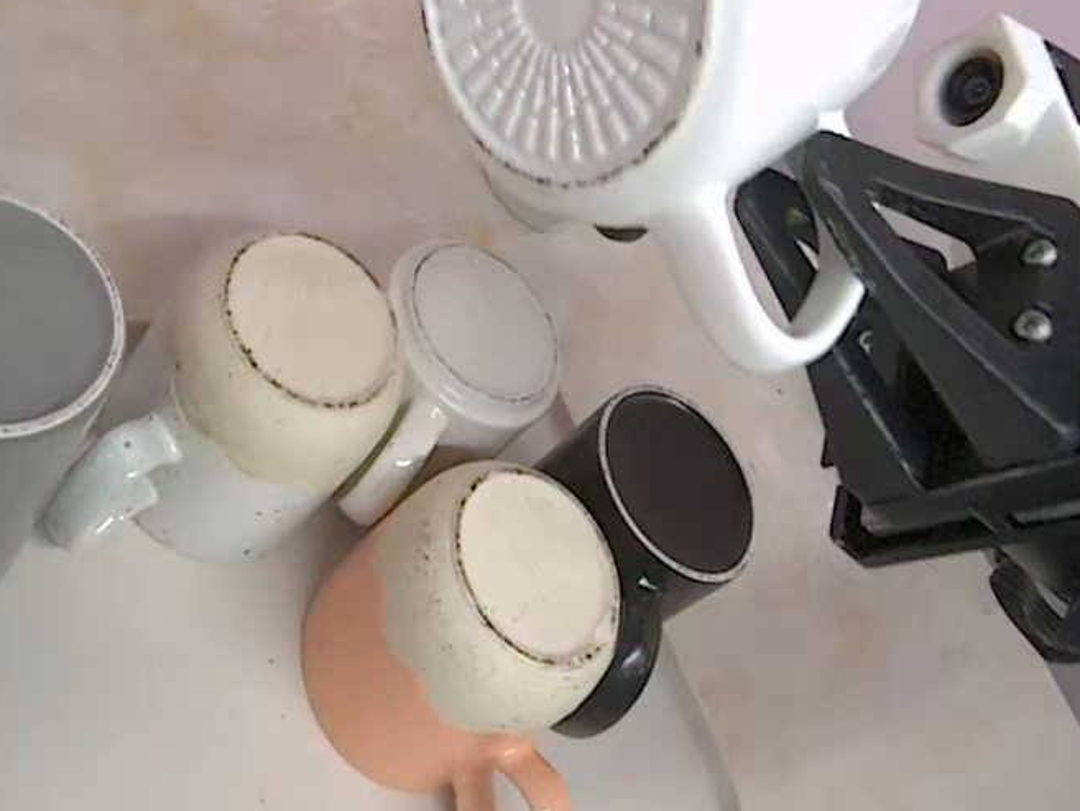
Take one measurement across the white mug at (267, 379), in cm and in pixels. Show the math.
True span ~ 11.7 cm
Edges: (169, 546), (343, 252)
Span in the image = sqrt((343 - 169)**2 + (546 - 252)**2) = 342 px
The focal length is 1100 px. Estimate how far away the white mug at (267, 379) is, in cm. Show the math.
Distance = focal length * true span / span in the image = 1100 * 11.7 / 342 = 37.6 cm
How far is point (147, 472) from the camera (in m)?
0.364
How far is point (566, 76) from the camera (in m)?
0.218
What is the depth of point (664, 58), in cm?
20.4
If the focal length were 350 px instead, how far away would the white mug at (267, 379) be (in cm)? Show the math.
Distance = focal length * true span / span in the image = 350 * 11.7 / 342 = 12.0 cm
